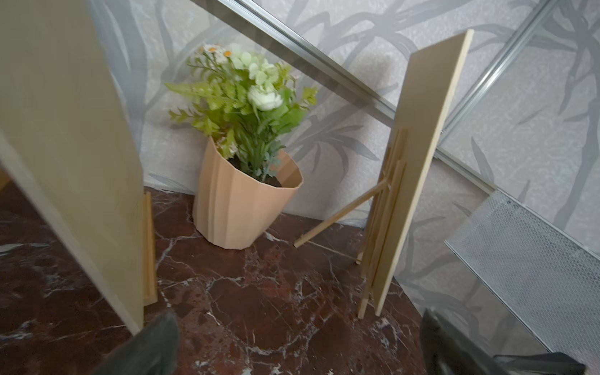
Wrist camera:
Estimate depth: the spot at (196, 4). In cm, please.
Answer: Roughly 40.9 cm from the viewpoint.
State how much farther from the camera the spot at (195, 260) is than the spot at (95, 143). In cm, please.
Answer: The spot at (195, 260) is farther by 20.0 cm.
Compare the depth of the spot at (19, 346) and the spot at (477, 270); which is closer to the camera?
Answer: The spot at (19, 346) is closest.
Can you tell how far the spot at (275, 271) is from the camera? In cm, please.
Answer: 53.3 cm or so.
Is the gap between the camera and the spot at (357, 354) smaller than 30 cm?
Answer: no
